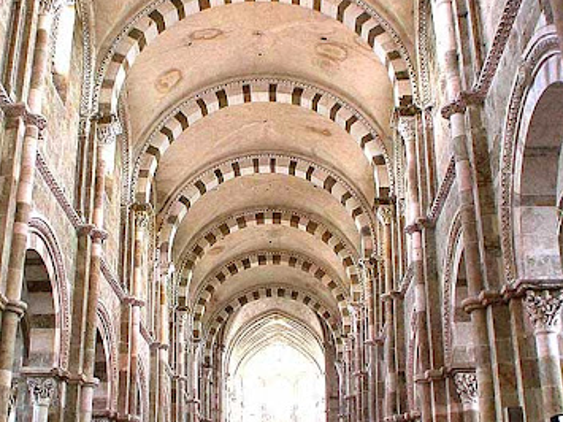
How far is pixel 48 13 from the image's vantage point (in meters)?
14.9

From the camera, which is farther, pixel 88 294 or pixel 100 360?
pixel 100 360

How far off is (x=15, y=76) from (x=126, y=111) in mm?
9978

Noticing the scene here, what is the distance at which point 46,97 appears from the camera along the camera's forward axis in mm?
16044

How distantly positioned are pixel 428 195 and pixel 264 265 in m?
21.5

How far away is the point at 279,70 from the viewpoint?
25.4 m

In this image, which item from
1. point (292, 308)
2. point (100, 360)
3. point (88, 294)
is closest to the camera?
point (88, 294)

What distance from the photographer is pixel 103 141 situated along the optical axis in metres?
19.7

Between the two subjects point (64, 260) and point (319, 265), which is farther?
point (319, 265)

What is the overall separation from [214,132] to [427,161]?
1090cm

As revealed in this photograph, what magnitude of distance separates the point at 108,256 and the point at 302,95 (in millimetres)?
8091

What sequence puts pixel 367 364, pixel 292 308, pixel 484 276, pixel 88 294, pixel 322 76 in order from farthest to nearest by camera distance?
1. pixel 292 308
2. pixel 367 364
3. pixel 322 76
4. pixel 88 294
5. pixel 484 276

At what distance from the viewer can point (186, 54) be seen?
23.7 meters

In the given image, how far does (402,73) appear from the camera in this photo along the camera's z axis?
2039 cm

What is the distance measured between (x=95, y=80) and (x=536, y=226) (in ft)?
38.0

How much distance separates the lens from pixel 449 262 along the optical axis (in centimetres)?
1638

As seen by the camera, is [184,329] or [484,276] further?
[184,329]

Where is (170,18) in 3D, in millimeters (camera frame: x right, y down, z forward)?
(-2727, -4730, 20922)

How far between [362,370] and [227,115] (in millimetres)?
10769

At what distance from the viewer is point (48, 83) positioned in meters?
16.2

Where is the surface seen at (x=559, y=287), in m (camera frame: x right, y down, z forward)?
(3.62, 1.00, 11.47)

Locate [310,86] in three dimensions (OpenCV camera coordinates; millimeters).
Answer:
(838, -3698, 25573)

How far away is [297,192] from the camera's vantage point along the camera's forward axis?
3312cm
